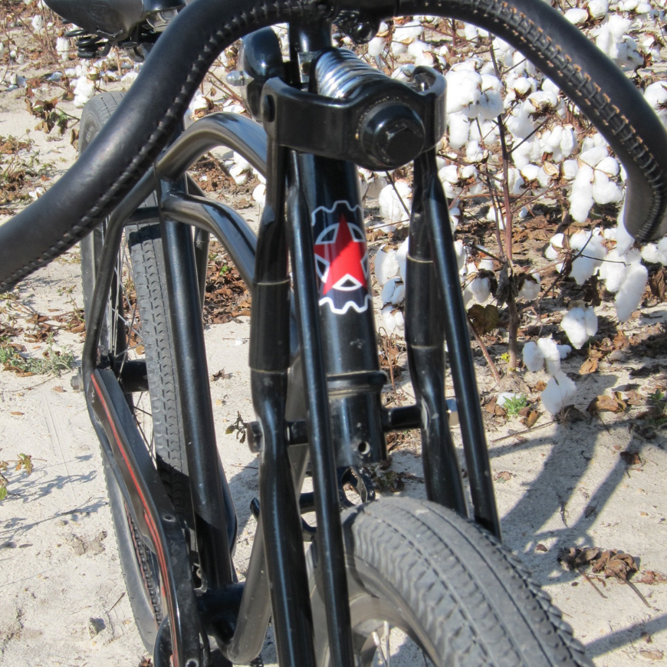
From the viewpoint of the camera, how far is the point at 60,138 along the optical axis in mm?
6347

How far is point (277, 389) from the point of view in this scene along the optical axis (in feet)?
3.68

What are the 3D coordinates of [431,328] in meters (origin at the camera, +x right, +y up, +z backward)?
(0.13, 0.01, -1.10)

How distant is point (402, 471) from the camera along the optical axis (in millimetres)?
2834

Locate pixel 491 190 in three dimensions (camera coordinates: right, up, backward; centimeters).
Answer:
(58, 53, -312)

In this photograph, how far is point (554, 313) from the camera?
3.73 meters

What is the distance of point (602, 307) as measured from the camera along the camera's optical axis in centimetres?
372

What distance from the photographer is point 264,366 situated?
3.65 ft

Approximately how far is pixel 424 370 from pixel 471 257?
6.16 feet

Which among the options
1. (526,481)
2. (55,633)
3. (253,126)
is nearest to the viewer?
(253,126)

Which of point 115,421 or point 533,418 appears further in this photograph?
point 533,418

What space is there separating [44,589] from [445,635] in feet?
6.43

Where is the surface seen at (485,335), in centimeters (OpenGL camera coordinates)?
(64, -1, -354)

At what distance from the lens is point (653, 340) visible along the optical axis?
11.2ft

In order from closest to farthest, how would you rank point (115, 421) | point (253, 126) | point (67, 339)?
point (253, 126) < point (115, 421) < point (67, 339)

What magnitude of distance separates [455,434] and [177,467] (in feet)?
4.55

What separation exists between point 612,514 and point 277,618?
5.92ft

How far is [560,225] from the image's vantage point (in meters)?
3.35

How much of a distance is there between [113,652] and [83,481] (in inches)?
32.3

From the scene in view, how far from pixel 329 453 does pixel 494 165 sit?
3.53m

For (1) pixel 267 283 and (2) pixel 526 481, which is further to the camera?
(2) pixel 526 481

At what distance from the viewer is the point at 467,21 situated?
37.8 inches
